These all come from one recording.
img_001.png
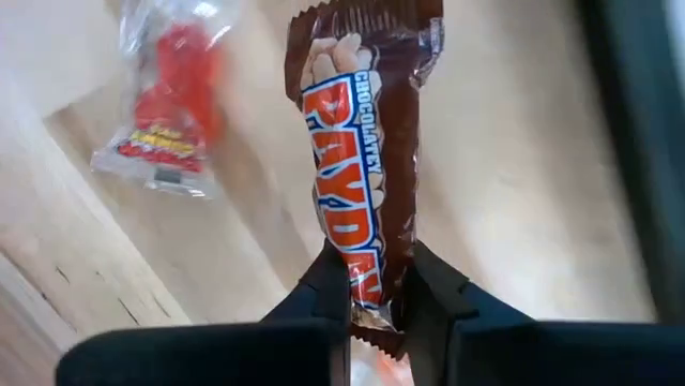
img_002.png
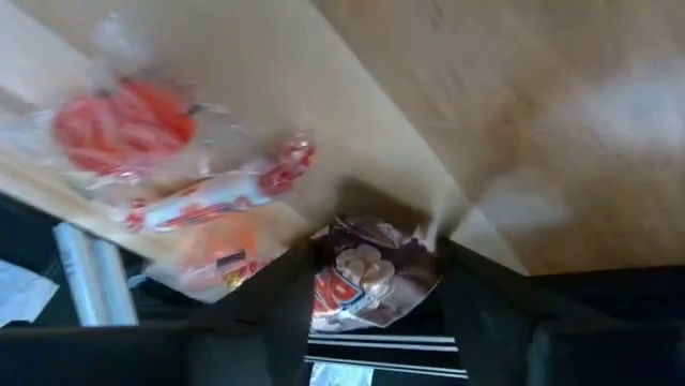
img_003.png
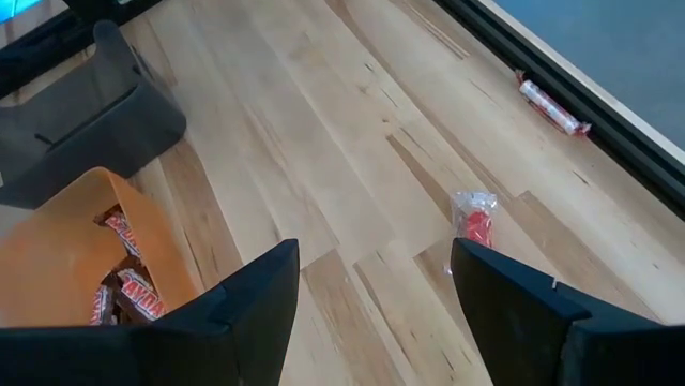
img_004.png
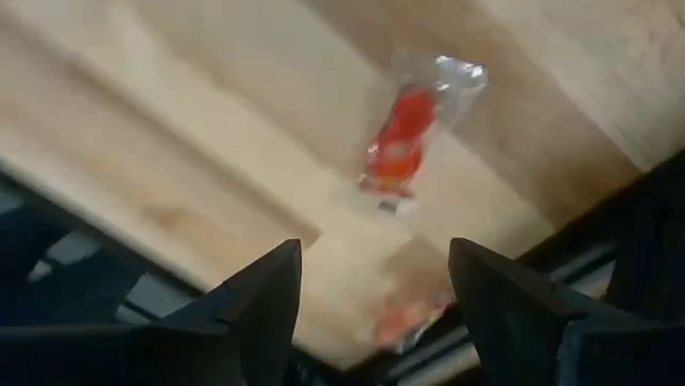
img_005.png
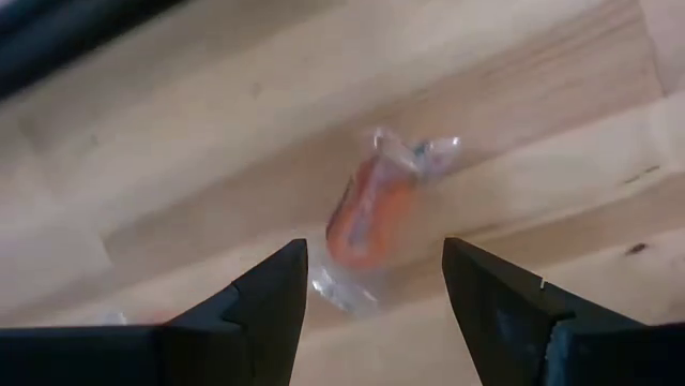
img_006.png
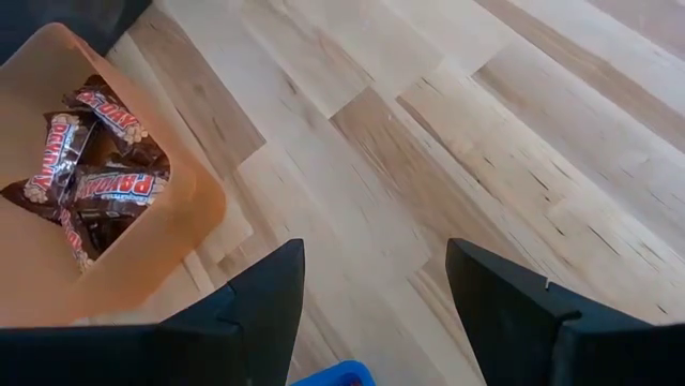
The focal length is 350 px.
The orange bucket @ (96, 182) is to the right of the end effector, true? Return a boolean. false
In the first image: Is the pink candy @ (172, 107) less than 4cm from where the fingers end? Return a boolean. false
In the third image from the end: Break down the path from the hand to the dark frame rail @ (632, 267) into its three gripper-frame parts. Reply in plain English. Seen from the gripper's frame, the fingertips reach the dark frame rail @ (632, 267) by moving 10.8cm to the right, 2.4cm down and 2.9cm forward.
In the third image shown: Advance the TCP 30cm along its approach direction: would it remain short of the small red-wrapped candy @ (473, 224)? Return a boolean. false
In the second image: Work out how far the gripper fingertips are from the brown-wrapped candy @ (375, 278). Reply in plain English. Measured from the fingertips, the brown-wrapped candy @ (375, 278) is 1.4cm away.
